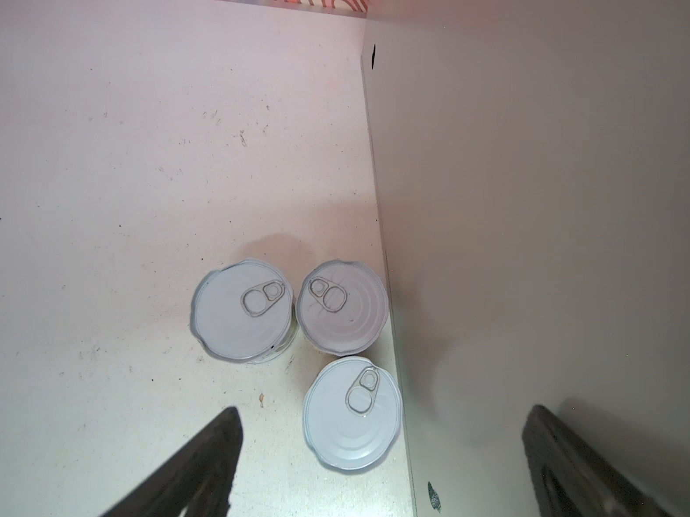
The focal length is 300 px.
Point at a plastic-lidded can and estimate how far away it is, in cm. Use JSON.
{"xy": [242, 304], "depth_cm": 22.3}
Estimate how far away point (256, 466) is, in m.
0.25
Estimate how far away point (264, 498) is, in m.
0.24
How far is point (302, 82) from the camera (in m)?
0.38
